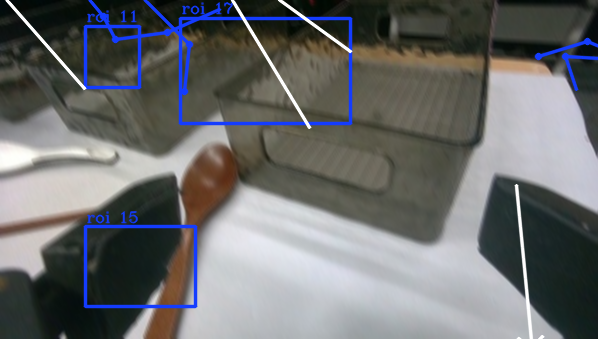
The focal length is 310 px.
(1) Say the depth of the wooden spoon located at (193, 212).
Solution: roughly 21 centimetres
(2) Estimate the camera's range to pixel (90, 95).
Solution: roughly 34 centimetres
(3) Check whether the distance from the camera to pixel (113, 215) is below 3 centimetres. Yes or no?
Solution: no
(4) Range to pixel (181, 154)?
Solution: roughly 28 centimetres
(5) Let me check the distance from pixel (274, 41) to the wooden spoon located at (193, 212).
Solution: roughly 27 centimetres
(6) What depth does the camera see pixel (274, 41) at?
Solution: roughly 39 centimetres
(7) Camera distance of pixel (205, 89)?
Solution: roughly 31 centimetres
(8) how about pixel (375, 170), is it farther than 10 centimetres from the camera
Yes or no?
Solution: yes
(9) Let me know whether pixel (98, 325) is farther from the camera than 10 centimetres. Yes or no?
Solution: no
